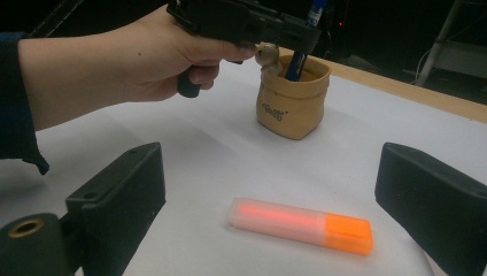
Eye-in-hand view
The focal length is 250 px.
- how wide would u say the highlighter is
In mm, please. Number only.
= 27
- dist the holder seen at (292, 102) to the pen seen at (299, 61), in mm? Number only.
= 44
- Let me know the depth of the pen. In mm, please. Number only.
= 263
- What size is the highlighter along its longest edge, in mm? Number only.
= 112
